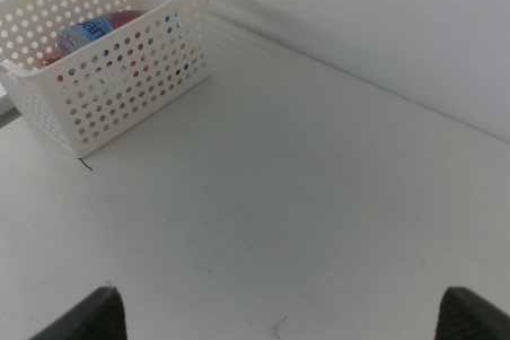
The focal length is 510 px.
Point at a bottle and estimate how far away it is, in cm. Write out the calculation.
Location: (78, 35)
Edge pixels: (57, 45), (128, 10)
Apparent size = √((128 − 57)² + (45 − 10)²) = 79 px
Physical size ≈ 10.5 cm
Depth = focal length × physical size / apparent size = 510 × 10.5 / 79 = 67.8 cm
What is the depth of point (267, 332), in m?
0.48
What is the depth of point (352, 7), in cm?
64.8
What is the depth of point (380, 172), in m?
0.60
